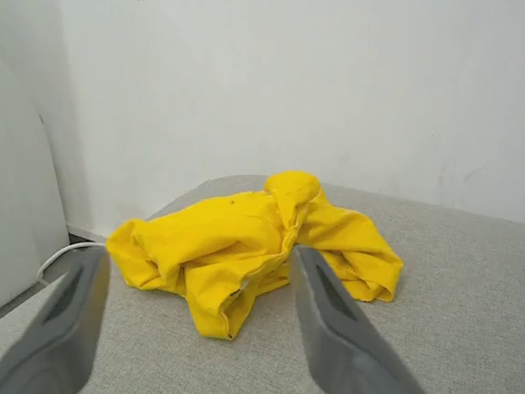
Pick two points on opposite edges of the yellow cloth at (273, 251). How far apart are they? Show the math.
Real span ~ 19.9 cm
Endpoints: (132, 285), (374, 227)
Span in the image = sqrt((374 - 132)**2 + (285 - 227)**2) = 249 px
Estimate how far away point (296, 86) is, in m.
0.710
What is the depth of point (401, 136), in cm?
65.8
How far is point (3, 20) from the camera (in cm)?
99.0
